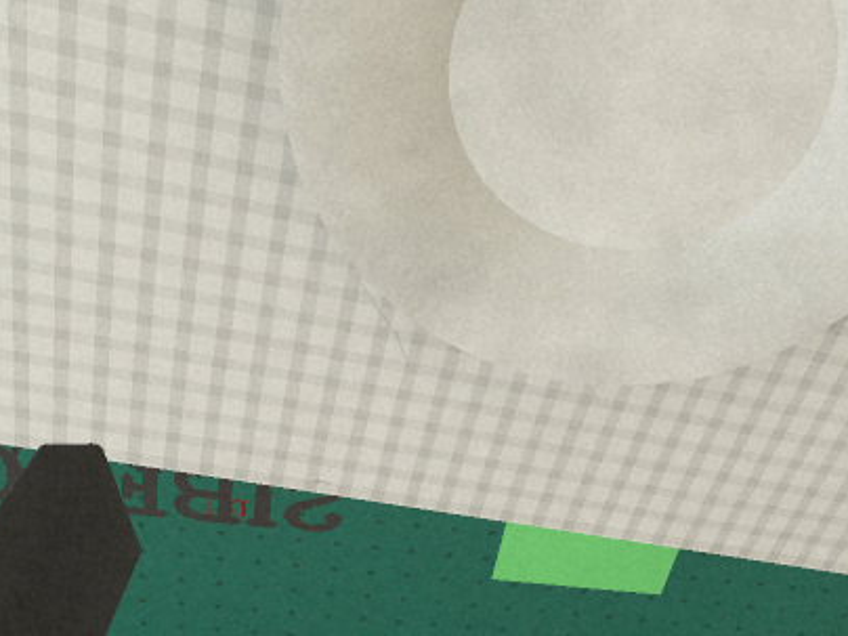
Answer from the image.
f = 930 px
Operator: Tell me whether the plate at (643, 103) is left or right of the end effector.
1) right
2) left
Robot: 1)
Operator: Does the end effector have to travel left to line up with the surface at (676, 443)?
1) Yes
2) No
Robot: 2)
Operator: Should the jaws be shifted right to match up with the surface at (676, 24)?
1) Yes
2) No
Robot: 1)
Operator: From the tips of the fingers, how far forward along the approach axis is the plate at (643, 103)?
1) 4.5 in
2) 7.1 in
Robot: 1)
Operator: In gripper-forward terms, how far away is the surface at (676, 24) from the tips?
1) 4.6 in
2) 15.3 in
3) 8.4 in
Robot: 1)
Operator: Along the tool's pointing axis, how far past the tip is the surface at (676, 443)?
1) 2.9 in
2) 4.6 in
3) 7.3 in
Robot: 2)
